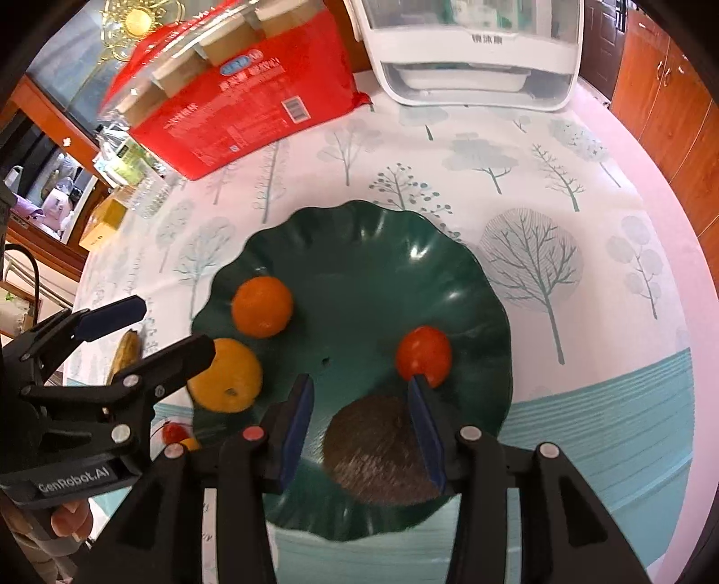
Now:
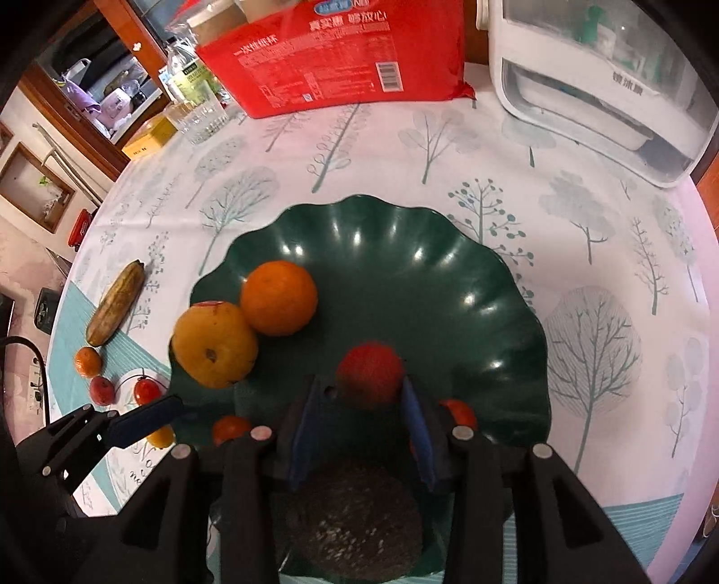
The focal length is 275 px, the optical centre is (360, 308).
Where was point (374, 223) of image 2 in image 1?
[318, 224]
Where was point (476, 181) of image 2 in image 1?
[388, 168]
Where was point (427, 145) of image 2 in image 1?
[341, 155]
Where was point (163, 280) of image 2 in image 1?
[159, 338]
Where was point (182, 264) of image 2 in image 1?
[172, 318]
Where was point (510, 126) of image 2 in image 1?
[406, 115]
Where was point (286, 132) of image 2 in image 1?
[225, 183]
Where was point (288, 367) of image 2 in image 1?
[287, 358]
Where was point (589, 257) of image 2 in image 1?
[498, 189]
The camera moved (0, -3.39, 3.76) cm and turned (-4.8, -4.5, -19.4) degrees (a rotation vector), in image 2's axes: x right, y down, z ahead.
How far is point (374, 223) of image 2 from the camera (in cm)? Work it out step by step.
In image 1: (318, 224)
Lens distortion: small
Corrected for the turn = (318, 224) rotated by (4.8, 4.5, 19.4) degrees = (373, 193)
Shift in y = 193 - 223 = -30 px
Pixels from centre = 193 - 308 = -115 px
Depth = (focal length * move down - pixels from centre * move ahead) / shift = (275 * (-3.39) - (-115) * 3.76) / (-30) = (-932.25 - (-432.4)) / (-30) = -499.85 / (-30) = 16.7 cm
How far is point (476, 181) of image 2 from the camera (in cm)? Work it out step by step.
In image 1: (388, 168)
Lens distortion: too large to triangulate
Depth ~ 18.6 cm
